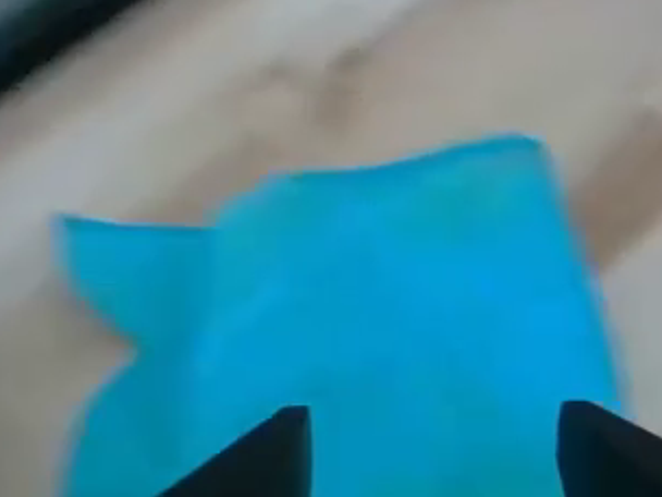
Query: What's the camera depth reading for point (362, 16) (centimetres)?
Result: approx. 28.6 centimetres
Query: What's the camera depth reading for point (268, 277) (centimetres)?
Result: approx. 19.3 centimetres
Query: Point (510, 149) vs point (35, 173): is the first one nearer the camera?
Result: yes
Query: Estimate the extra distance from the camera to point (44, 149) compared with point (582, 378). (in centimetres)
Result: approx. 11.9 centimetres
Query: Report the depth value at point (647, 190). (in centimetres)
Result: approx. 21.3 centimetres
